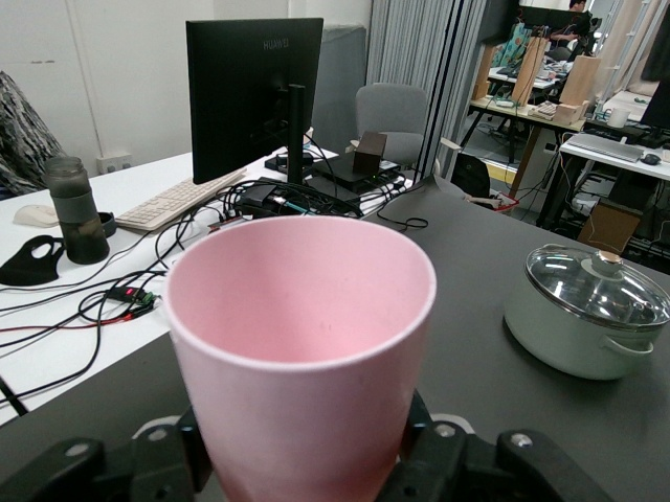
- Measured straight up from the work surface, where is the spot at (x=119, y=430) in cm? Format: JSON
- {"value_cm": 0.0}
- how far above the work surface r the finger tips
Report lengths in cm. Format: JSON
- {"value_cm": 39.3}
